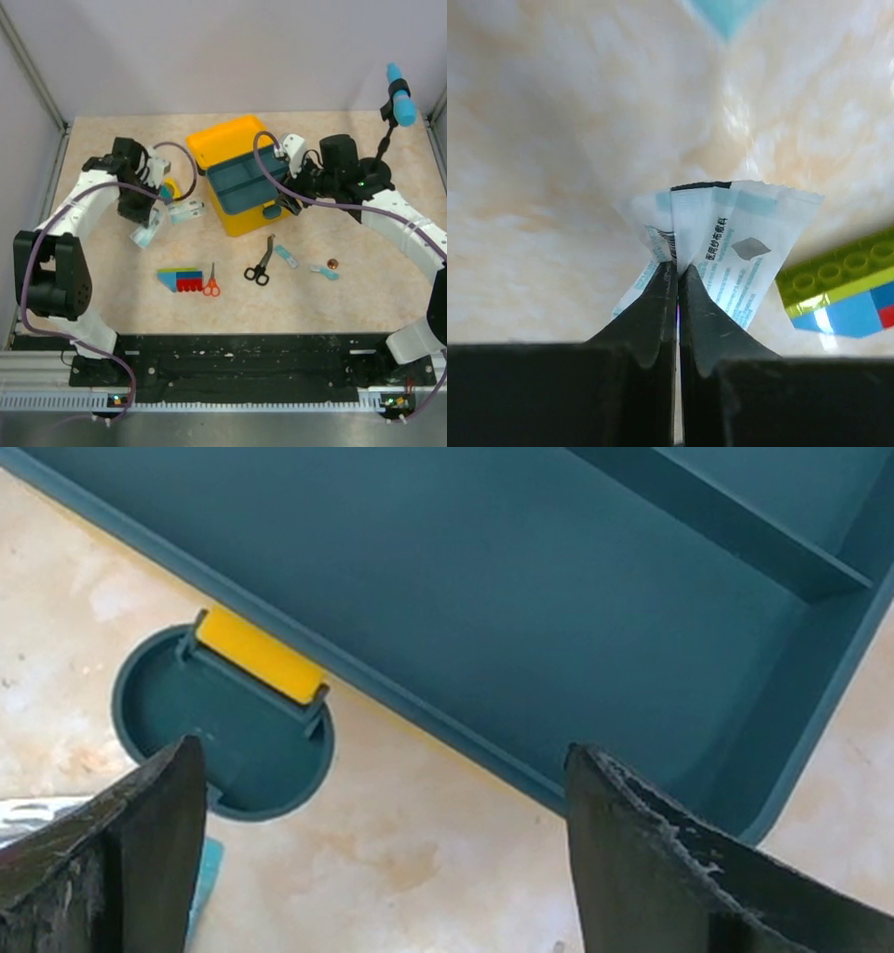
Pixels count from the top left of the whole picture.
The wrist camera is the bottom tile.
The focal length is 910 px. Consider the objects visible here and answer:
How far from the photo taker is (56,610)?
0.30 meters

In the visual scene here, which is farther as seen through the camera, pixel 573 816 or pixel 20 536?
pixel 20 536

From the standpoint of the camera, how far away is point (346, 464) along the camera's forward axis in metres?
0.21

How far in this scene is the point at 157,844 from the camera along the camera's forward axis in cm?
11.6

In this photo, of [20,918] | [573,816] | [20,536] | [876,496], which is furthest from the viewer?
[20,536]

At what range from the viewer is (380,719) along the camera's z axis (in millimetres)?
312

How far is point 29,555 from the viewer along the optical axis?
0.977 ft

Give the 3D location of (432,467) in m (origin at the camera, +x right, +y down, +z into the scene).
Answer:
(-0.004, -0.054, 0.209)

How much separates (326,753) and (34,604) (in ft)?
0.52

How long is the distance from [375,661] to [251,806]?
0.04 m

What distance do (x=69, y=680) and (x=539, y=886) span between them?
172 mm

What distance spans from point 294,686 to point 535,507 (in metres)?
0.07

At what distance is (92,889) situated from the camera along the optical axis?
0.09 meters

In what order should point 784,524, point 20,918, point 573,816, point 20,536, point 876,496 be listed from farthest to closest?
point 20,536 → point 876,496 → point 784,524 → point 573,816 → point 20,918

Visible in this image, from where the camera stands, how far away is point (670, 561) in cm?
21.6

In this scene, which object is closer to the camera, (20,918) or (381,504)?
(20,918)

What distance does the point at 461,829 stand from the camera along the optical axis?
313mm

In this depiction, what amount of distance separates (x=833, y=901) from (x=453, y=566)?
0.14 meters

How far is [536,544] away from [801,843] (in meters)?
0.18

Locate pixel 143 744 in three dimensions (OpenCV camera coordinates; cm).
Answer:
(-6.4, 0.9, 19.2)

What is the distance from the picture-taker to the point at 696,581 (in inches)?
8.54

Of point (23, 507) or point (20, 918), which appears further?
point (23, 507)

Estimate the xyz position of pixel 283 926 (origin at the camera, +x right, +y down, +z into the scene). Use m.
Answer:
(-0.055, 0.074, 0.305)
